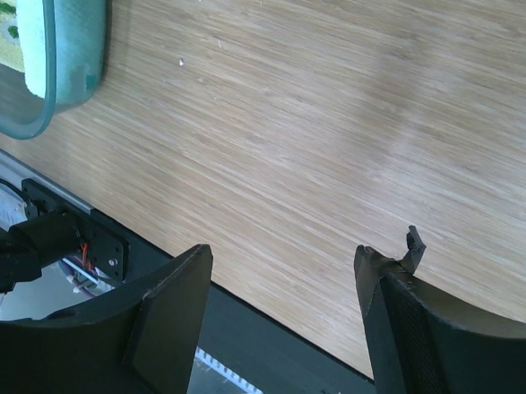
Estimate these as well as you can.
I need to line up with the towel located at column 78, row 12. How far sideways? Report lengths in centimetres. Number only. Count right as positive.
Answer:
-17.2
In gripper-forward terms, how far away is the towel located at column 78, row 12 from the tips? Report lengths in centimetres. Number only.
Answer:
22.6
